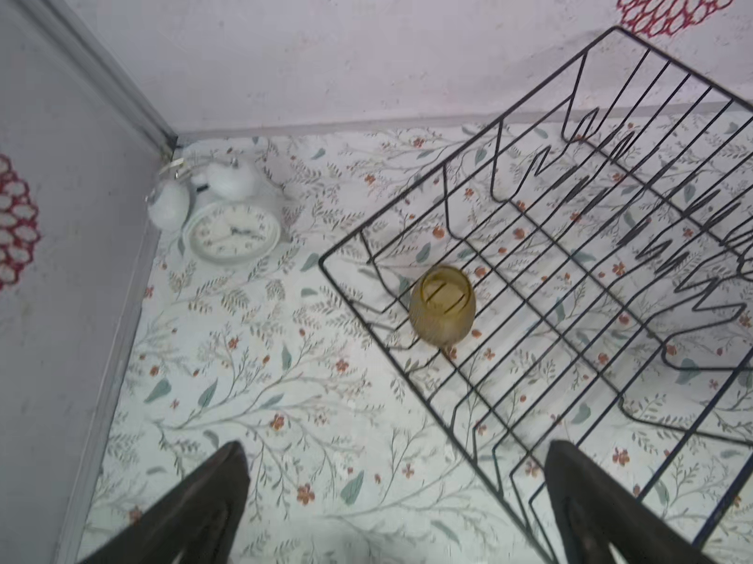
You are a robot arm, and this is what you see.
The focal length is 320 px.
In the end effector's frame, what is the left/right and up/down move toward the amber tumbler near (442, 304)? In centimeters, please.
Right by 3.2 cm; down by 5.9 cm
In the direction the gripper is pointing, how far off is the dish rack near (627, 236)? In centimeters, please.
31.4 cm
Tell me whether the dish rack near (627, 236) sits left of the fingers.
No
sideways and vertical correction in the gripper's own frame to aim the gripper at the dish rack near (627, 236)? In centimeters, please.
Right by 27.9 cm; down by 4.6 cm
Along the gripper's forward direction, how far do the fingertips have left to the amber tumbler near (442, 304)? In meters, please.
0.181 m
